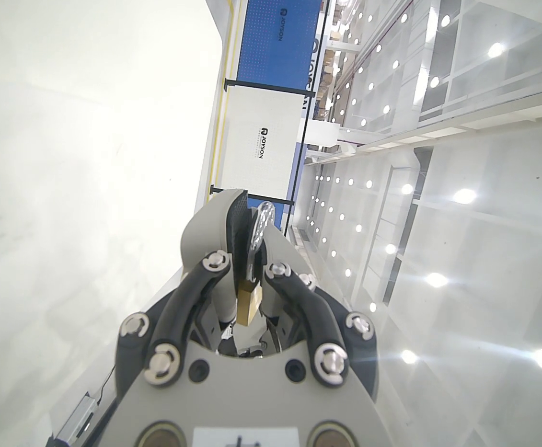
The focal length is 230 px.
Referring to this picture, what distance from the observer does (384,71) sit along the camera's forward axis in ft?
17.818

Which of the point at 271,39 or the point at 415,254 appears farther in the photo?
the point at 415,254

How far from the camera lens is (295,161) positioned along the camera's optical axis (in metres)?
3.024

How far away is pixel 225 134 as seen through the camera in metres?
2.785

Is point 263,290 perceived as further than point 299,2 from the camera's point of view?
No

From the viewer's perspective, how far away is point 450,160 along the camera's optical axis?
4.317m

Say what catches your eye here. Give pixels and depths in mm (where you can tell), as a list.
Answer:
- small grey box (81,409)
- lock (247,304): 117 mm

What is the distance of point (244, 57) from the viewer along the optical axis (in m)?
2.535

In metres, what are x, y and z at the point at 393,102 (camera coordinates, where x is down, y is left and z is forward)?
(-2.780, -2.825, 5.230)

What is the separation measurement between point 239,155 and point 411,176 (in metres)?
4.089

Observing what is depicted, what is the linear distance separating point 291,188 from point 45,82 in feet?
9.549

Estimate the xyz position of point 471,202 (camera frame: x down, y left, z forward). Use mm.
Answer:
(-339, -3344, 3888)

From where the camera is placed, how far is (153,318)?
0.077 metres

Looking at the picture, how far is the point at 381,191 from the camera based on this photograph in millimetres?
5738

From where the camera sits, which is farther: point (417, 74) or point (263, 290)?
point (417, 74)

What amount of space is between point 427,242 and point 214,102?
4.475 metres

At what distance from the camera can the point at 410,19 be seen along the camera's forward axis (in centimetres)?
471.5

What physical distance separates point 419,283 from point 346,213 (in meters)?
2.915
